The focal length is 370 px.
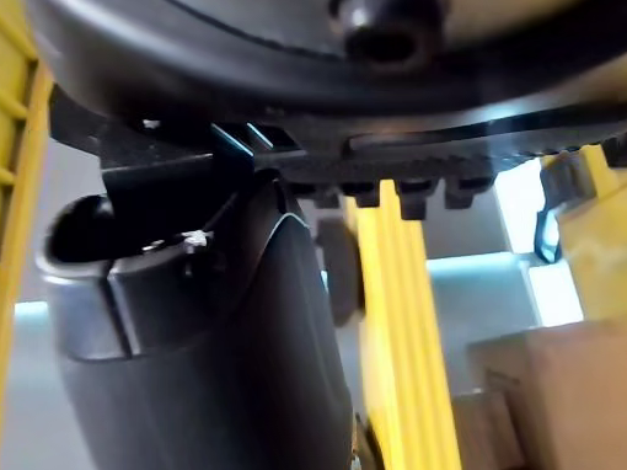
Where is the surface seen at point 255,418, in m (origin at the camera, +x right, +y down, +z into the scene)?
(-0.010, 0.031, 0.064)

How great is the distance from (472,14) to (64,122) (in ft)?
0.274

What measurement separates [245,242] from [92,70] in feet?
0.122

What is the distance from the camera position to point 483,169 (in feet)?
0.266

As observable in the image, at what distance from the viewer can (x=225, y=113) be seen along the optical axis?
0.066m

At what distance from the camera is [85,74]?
0.212 feet

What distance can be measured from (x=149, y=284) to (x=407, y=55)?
0.168 feet

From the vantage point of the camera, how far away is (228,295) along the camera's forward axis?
0.058 m

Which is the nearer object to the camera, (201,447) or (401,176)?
(201,447)

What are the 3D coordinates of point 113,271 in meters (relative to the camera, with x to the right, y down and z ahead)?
(-0.027, 0.005, 0.053)

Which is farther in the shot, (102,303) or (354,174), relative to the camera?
(354,174)

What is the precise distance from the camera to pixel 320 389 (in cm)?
8.1

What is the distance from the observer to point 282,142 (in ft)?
0.255

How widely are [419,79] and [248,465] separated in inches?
2.76

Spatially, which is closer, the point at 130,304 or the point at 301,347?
the point at 130,304

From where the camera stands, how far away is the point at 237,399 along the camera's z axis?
0.062 meters

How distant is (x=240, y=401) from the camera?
6.2cm

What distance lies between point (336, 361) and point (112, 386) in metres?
0.052

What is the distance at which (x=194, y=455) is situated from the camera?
6.1 centimetres

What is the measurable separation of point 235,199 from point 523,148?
2.25 inches

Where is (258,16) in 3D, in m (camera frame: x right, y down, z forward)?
(-0.008, -0.033, 0.056)
